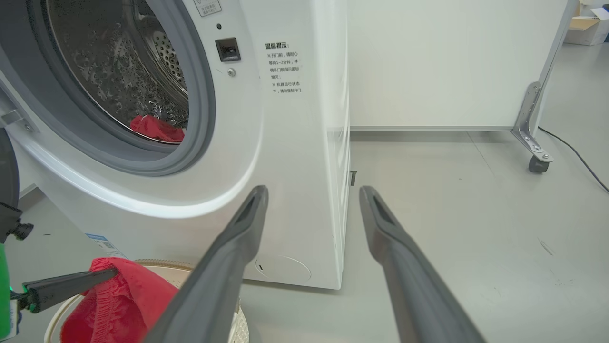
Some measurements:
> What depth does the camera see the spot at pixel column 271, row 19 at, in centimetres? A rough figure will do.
Close to 19 centimetres.
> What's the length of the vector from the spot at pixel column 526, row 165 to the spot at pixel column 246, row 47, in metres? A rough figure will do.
roughly 0.91 metres
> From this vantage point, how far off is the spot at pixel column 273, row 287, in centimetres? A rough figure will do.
About 49 centimetres.
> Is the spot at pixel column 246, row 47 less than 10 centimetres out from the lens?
no
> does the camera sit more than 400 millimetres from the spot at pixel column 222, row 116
no
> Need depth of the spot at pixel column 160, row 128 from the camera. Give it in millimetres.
About 417 millimetres from the camera.
